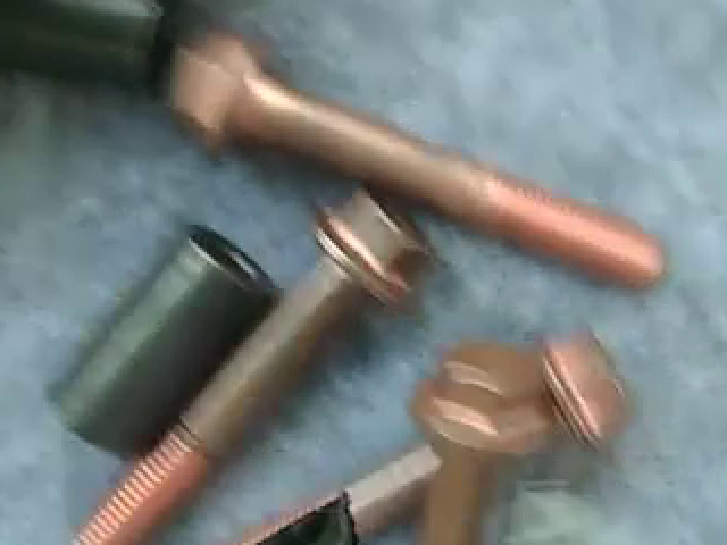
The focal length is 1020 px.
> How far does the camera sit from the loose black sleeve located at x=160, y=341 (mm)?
158
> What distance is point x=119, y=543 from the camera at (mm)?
168
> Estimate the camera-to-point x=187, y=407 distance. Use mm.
163
